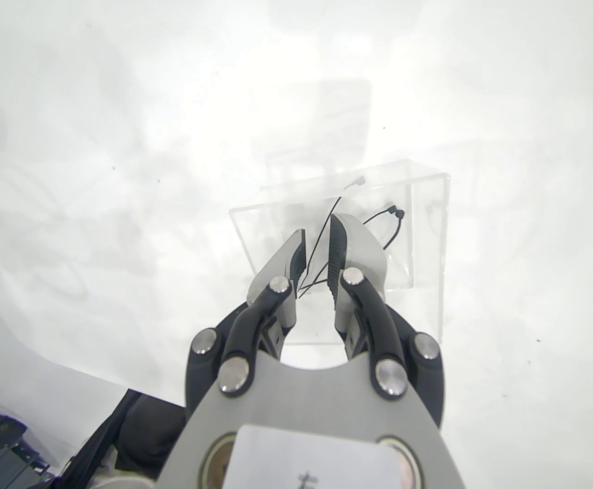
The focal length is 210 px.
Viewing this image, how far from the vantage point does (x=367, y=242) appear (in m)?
0.096

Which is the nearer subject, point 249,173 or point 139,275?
point 249,173

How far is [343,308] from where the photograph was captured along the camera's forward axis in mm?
83

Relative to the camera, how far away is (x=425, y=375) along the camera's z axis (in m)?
0.063

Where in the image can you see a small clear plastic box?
(431, 232)

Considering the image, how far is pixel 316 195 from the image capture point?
0.132m

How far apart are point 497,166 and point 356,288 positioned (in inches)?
4.02

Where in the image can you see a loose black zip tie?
(324,227)

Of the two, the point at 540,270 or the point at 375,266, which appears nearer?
the point at 375,266

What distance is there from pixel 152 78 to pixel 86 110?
0.185 feet

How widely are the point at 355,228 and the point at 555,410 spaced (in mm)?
258

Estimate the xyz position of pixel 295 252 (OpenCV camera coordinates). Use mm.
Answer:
(-9, 12, 101)

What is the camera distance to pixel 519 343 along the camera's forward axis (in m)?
0.153

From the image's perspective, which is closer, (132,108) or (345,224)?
(345,224)

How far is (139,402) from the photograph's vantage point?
603 millimetres

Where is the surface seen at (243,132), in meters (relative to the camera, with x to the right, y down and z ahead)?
(-0.042, -0.057, 0.123)

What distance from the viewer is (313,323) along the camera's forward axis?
0.588ft

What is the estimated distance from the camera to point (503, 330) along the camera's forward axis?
0.496 feet
